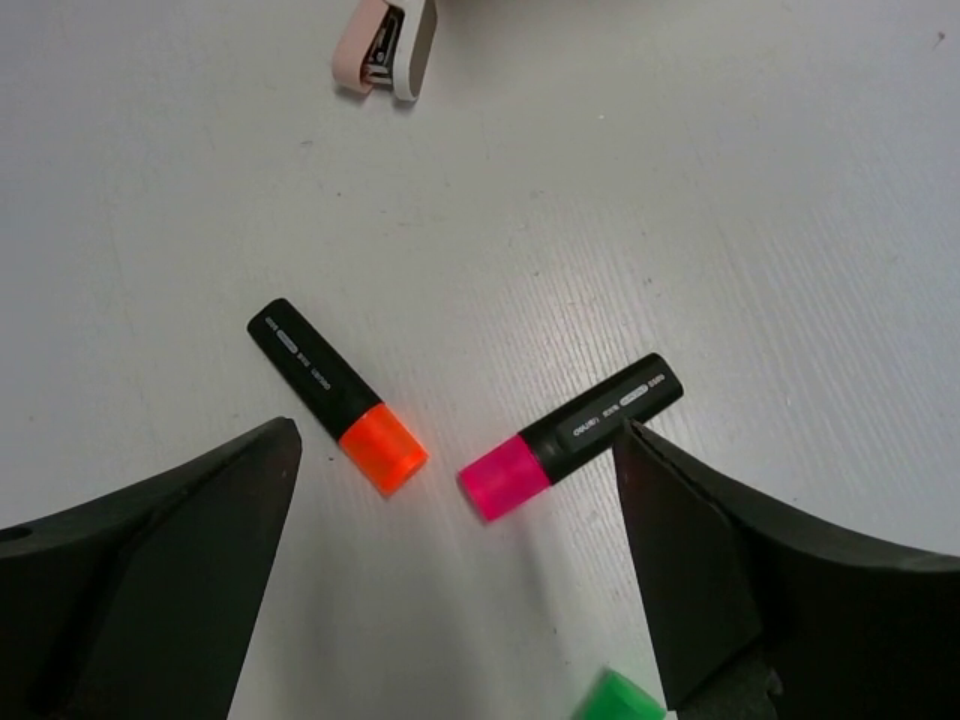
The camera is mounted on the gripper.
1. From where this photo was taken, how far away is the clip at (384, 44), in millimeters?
Looks like 291 millimeters.
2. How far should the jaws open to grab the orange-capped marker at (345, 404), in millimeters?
Just about 26 millimeters.
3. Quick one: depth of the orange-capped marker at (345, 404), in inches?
Somewhere near 10 inches.
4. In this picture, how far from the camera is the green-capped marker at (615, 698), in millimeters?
236 millimeters.
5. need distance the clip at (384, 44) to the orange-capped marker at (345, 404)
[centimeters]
Somewhere around 18 centimeters.
